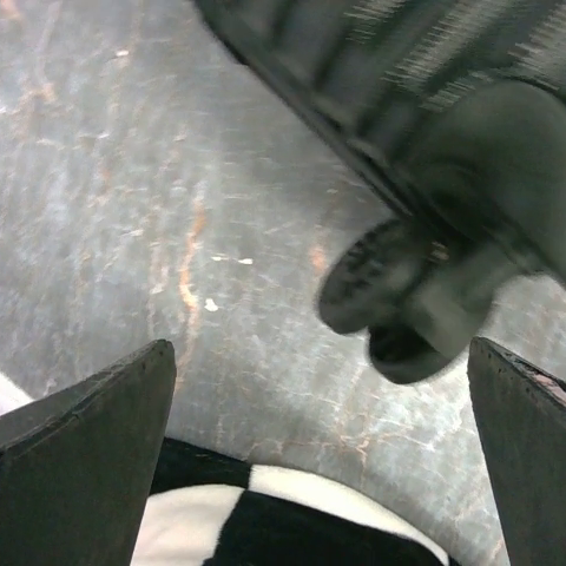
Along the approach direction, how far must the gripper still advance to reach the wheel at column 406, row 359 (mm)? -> 20 millimetres.
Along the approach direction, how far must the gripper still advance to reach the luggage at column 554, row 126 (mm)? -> 38 millimetres.
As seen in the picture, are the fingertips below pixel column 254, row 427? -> No.
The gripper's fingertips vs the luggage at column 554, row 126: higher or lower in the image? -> Lower.
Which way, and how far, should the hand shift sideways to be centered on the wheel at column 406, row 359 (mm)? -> Right: 33 millimetres.
